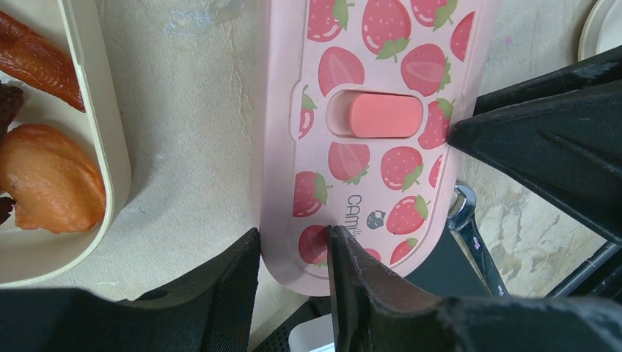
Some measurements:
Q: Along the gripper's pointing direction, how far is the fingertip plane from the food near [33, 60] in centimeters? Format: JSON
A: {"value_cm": 3.5}
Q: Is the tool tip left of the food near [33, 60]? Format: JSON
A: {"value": false}
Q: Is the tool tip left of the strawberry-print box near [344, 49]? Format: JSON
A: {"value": true}
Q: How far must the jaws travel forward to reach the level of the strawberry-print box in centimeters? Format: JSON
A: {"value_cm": 3.9}
